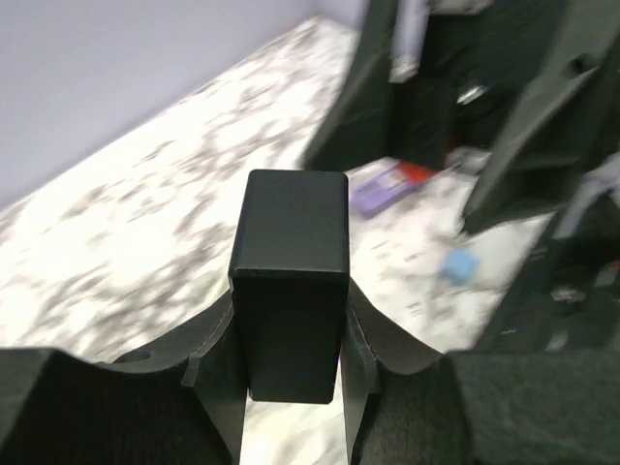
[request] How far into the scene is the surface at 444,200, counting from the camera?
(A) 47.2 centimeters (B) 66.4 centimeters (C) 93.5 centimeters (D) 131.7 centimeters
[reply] B
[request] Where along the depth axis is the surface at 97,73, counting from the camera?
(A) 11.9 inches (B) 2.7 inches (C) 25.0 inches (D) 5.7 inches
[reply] C
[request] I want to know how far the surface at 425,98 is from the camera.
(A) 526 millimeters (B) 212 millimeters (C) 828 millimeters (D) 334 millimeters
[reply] B
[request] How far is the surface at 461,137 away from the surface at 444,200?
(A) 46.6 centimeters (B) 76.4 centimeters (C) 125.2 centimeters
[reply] A
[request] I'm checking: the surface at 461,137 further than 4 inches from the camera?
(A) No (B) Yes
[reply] B
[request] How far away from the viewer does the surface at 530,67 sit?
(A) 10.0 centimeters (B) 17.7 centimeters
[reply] B
